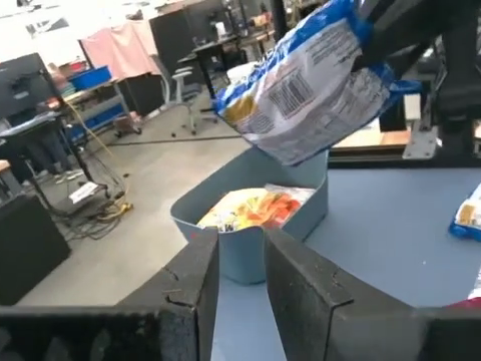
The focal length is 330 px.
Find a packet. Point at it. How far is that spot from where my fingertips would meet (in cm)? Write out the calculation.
Where the fingertips would meet: pixel (242, 240), depth ≈ 11.0 cm
Packet: pixel (302, 103), depth ≈ 24.6 cm
Ahead = object depth - fingertip depth = 24.6 - 11.0 = 13.6 cm
Right of the fingertips ≈ 5.8 cm
Down from the fingertips ≈ -8.0 cm
Total distance = sqrt(ahead^2 + right^2 + down^2) = sqrt(13.6^2 + 5.8^2 + (-8.0)^2) = 16.8 cm
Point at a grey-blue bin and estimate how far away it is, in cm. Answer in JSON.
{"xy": [253, 170], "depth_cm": 67.9}
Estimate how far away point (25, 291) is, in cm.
228.7
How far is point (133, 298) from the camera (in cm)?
6.1
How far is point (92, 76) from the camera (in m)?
4.579
